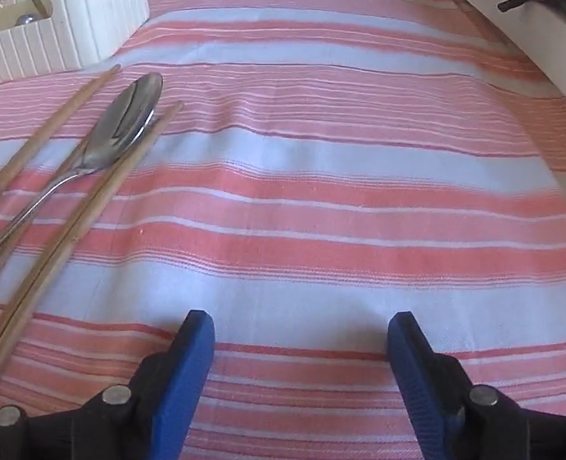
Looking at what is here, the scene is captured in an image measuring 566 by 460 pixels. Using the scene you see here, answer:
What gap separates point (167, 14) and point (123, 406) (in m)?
0.35

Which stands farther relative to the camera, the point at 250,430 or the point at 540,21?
the point at 540,21

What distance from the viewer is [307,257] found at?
0.464 ft

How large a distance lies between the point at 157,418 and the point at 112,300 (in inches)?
2.76

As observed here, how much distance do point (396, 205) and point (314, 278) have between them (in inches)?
1.97

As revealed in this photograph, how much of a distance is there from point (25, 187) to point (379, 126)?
18.7 centimetres

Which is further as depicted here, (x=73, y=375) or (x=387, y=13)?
(x=387, y=13)

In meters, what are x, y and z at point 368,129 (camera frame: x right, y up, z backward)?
(0.043, 0.050, -0.190)

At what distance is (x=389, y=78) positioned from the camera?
226 mm

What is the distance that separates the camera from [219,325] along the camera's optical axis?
0.12 metres

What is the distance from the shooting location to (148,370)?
0.09m

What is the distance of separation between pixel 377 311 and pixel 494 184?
92 millimetres

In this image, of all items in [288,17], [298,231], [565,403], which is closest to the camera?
[565,403]

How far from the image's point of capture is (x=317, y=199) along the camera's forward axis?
0.523ft

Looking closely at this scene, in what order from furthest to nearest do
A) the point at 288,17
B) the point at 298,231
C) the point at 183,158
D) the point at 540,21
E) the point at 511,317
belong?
1. the point at 288,17
2. the point at 540,21
3. the point at 183,158
4. the point at 298,231
5. the point at 511,317

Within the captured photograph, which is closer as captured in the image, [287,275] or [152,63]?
[287,275]

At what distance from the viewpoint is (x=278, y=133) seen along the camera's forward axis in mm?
188

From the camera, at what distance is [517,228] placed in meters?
0.15

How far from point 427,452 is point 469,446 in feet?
0.04

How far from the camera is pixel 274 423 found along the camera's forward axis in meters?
0.10

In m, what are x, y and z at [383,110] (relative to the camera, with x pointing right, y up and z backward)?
(0.054, 0.065, -0.202)

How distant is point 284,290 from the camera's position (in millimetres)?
132

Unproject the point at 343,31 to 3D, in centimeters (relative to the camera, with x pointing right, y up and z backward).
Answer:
(4.6, 15.4, -27.5)
